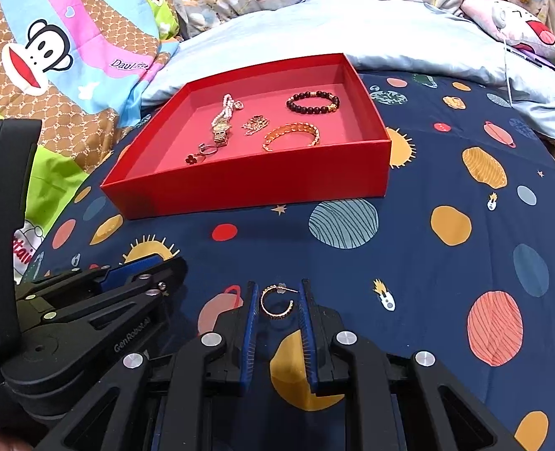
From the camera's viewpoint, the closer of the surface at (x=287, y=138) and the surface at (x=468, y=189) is the surface at (x=468, y=189).
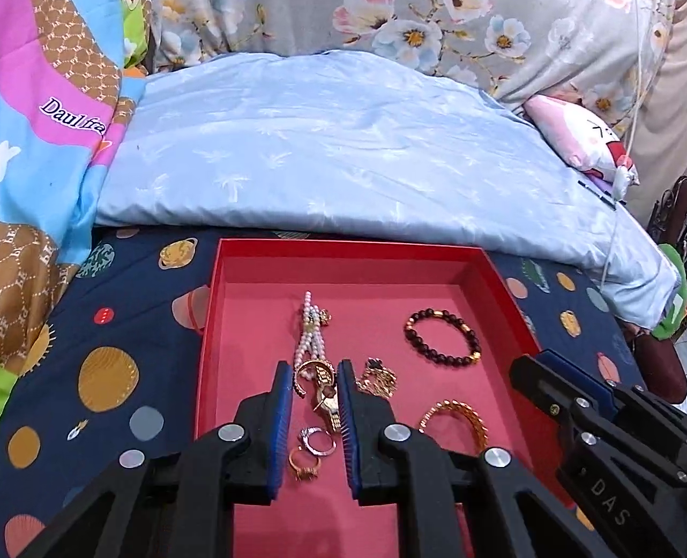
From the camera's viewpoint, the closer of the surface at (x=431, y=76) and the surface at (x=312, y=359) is the surface at (x=312, y=359).
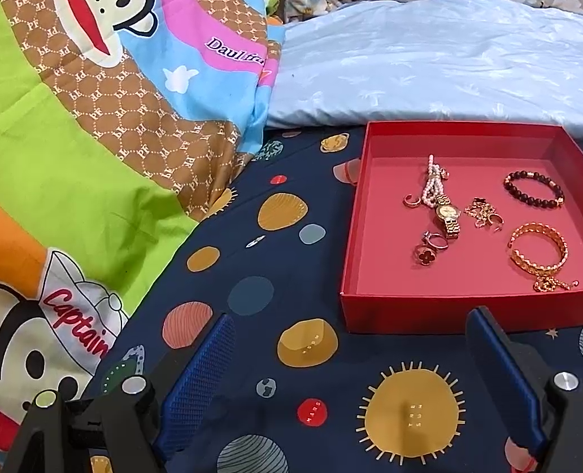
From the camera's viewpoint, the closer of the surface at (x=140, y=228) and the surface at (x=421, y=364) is the surface at (x=421, y=364).
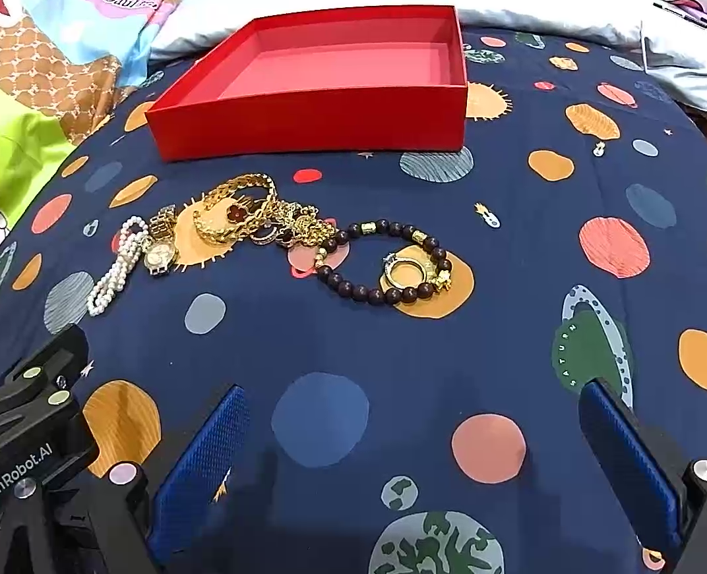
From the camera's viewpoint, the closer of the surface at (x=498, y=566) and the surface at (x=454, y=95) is the surface at (x=498, y=566).
